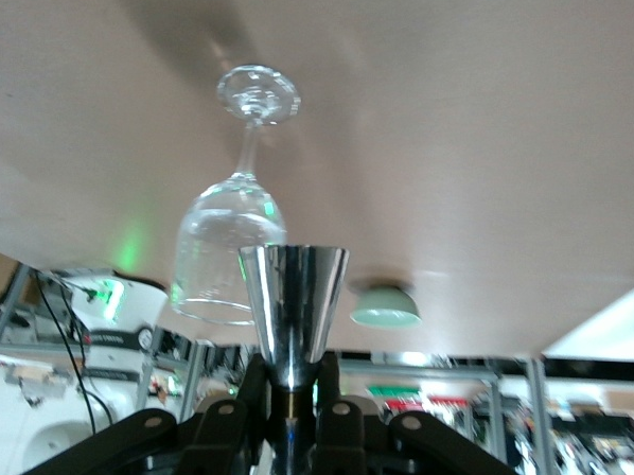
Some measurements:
What distance is the point at (172, 433) from the camera at?
1: 22.6 cm
2: 11.1 cm
3: 5.4 cm
4: 2.6 cm
Answer: 2
Find the distance between the point at (203, 7) and the camera.
1: 28.8 cm
2: 18.0 cm
Answer: 1
I'd like the distance from the camera to the point at (143, 110).
1: 10.0 cm
2: 19.8 cm
3: 39.1 cm
4: 5.1 cm
Answer: 3
